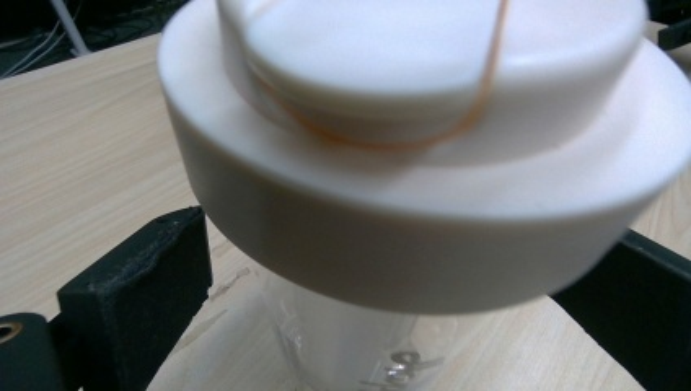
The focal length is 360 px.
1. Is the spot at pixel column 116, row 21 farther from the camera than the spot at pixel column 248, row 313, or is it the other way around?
Looking at the spot at pixel column 116, row 21 and the spot at pixel column 248, row 313, the one further back is the spot at pixel column 116, row 21.
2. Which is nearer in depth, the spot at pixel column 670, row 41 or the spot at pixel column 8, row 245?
Checking the spot at pixel column 670, row 41 against the spot at pixel column 8, row 245, the one with less depth is the spot at pixel column 8, row 245.
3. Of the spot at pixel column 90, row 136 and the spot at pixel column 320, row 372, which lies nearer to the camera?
Weighing the spot at pixel column 90, row 136 against the spot at pixel column 320, row 372 for camera distance, the nearer is the spot at pixel column 320, row 372.
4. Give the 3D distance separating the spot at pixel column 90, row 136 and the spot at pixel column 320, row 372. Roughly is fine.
Measured in 3D, the distance from the spot at pixel column 90, row 136 to the spot at pixel column 320, row 372 is 27 centimetres.
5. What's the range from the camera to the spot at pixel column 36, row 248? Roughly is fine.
In camera coordinates, the spot at pixel column 36, row 248 has a depth of 22 centimetres.
